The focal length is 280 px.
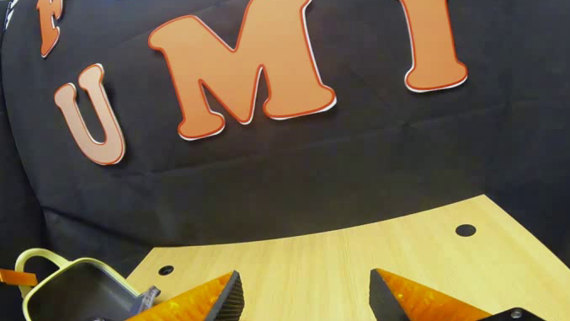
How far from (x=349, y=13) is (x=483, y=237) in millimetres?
636

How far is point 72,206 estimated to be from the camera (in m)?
0.731

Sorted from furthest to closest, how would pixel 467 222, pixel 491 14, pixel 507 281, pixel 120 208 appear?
pixel 120 208 → pixel 467 222 → pixel 491 14 → pixel 507 281

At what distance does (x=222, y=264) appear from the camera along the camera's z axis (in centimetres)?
69.0

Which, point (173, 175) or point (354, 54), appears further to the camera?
point (173, 175)

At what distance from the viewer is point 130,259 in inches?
31.38

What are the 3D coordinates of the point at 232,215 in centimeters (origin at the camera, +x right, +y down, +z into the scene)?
(-14.2, 16.8, 71.5)

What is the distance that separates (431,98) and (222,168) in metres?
0.516

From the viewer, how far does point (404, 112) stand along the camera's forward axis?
0.543 m

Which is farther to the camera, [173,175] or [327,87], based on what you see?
[173,175]

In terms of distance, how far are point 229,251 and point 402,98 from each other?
0.651 metres

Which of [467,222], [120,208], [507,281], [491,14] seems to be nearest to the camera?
[507,281]

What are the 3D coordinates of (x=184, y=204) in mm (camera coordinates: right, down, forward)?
(-277, 137, 706)

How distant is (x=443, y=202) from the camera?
658mm

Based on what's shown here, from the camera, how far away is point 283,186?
0.657 meters

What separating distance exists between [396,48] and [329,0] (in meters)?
0.173

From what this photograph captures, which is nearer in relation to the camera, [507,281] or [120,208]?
[507,281]

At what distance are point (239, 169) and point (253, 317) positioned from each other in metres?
0.383

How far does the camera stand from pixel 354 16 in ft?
1.472

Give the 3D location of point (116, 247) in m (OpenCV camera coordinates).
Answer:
(-0.598, 0.347, 0.781)

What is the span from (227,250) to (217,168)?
0.987 feet

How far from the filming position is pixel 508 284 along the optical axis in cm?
33.3

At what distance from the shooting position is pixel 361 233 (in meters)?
0.676
